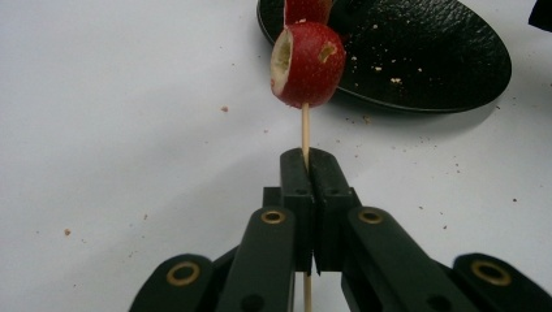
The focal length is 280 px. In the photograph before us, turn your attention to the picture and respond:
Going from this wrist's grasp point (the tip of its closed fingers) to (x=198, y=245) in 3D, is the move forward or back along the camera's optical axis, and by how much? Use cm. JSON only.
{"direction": "forward", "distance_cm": 2.2}

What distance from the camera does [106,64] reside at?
201 millimetres

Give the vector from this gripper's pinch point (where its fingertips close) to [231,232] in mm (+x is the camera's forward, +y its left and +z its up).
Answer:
(27, 32, -30)

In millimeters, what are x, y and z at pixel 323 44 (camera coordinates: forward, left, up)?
(83, -14, 33)

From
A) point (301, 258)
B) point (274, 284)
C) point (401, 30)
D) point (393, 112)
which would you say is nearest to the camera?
point (274, 284)

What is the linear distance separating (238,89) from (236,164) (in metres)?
0.06

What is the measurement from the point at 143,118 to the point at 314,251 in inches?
5.56

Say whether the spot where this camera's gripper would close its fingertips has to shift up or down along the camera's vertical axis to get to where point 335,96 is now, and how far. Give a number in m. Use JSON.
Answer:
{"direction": "up", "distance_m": 0.051}

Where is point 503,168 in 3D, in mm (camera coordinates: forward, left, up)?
(185, -150, -8)

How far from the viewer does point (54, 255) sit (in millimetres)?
126

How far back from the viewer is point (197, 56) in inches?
8.54

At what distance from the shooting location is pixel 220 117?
18.4 cm

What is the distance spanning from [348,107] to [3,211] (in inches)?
8.03

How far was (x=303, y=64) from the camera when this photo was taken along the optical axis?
8.6 cm

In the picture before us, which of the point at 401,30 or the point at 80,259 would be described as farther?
the point at 401,30

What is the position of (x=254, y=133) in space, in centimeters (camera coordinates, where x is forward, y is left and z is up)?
(17.9, 1.4, 1.5)

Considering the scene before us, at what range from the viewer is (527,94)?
237mm

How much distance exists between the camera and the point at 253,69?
8.45 inches

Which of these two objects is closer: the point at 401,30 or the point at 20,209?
the point at 20,209

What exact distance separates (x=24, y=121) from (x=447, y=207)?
9.96 inches

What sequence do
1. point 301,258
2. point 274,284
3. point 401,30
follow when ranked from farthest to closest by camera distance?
point 401,30 → point 301,258 → point 274,284

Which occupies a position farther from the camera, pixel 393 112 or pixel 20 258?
pixel 393 112

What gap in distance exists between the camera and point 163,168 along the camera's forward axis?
0.16 meters

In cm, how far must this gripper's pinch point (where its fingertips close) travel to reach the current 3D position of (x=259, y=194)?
4.7

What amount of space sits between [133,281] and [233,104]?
0.387 feet

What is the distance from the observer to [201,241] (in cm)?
13.7

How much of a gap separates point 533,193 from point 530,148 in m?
0.04
